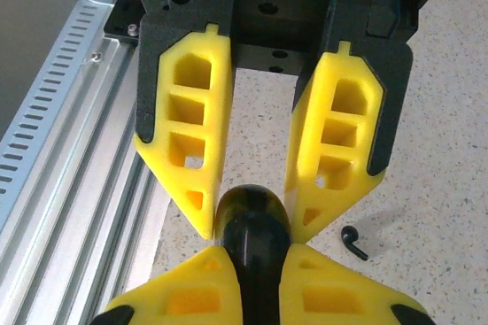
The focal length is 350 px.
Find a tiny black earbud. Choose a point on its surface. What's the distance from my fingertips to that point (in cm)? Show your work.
Where the fingertips would meet: at (260, 267), depth ≈ 9.3 cm
Tiny black earbud: at (349, 234), depth ≈ 30.2 cm
Forward = object depth - fingertip depth = 30.2 - 9.3 = 20.9 cm
Right of the fingertips ≈ 8.1 cm
Down from the fingertips ≈ 4.9 cm
Total distance = √(forward² + right² + down²) = √(20.9² + 8.1² + 4.9²) = 22.9 cm
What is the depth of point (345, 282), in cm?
7.1
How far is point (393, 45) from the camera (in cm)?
10.0
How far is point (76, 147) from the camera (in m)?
0.328
